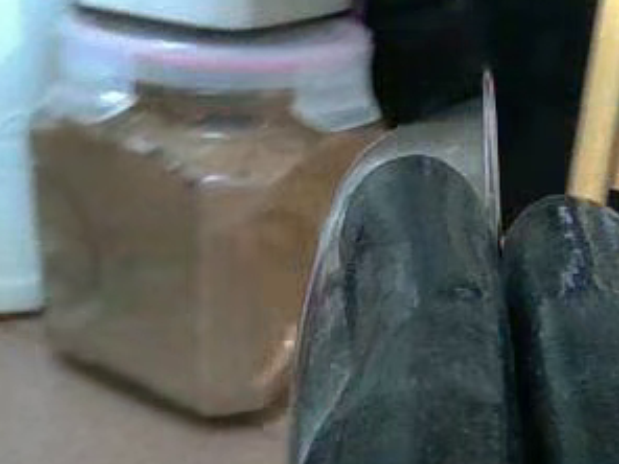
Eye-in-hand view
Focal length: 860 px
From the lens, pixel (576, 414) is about 6.1 centimetres away.
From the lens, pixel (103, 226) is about 31.1 centimetres away.
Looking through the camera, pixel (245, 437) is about 32.1 centimetres away.
